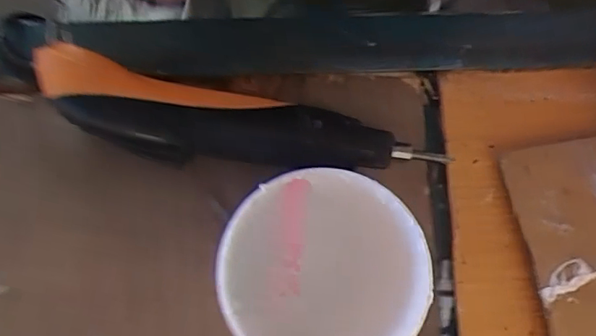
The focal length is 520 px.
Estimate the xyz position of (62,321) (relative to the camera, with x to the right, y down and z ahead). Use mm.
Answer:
(-142, 92, 314)

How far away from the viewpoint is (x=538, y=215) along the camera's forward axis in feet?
1.081

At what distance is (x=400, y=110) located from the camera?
364mm

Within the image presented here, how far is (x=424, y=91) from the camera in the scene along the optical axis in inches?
14.38

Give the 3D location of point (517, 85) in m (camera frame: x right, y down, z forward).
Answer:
(0.150, -0.057, 0.358)

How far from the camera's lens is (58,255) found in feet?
1.070

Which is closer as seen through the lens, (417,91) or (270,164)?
(270,164)

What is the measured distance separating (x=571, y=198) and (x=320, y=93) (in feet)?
0.575

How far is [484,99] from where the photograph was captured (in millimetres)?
356

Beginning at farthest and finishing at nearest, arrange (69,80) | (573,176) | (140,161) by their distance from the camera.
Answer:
(140,161) > (573,176) > (69,80)

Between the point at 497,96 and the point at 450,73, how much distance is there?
1.39 inches

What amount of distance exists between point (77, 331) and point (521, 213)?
284 millimetres

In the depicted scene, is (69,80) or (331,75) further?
(331,75)

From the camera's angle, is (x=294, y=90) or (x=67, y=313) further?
(x=294, y=90)

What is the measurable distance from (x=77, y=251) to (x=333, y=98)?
0.196m

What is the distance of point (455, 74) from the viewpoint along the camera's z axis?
1.168 ft

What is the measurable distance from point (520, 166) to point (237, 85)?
0.628ft

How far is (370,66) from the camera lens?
358 millimetres

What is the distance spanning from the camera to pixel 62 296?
1.042 ft

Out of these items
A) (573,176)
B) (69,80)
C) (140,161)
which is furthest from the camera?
(140,161)

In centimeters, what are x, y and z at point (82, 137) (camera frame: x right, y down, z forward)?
(-15.2, -2.2, 36.7)

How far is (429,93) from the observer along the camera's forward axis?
0.366 meters

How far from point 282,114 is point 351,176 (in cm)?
9.4
